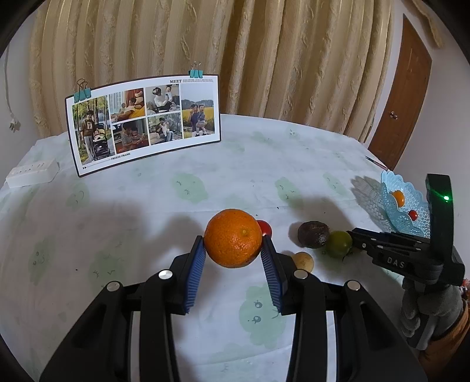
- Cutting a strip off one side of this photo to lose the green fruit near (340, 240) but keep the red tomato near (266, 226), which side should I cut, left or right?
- Right.
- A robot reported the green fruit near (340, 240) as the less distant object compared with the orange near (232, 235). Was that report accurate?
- No.
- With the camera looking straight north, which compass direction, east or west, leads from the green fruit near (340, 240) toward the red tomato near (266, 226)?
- West.
